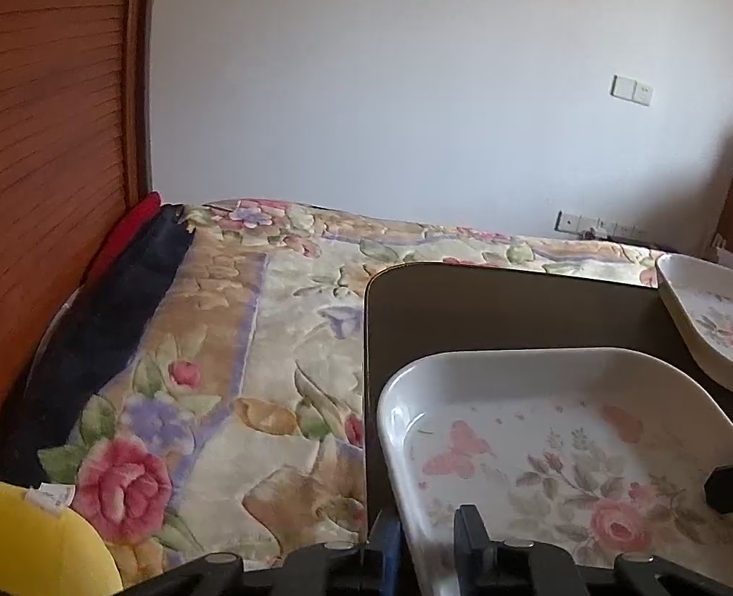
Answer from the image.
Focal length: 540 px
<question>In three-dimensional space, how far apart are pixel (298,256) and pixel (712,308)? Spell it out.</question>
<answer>Eighty-three centimetres</answer>
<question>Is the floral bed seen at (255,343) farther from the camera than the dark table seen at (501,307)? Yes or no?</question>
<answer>Yes</answer>
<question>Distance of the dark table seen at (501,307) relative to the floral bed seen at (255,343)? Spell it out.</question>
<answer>Fifty-three centimetres</answer>
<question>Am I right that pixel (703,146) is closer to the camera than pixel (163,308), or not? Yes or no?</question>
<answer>No</answer>
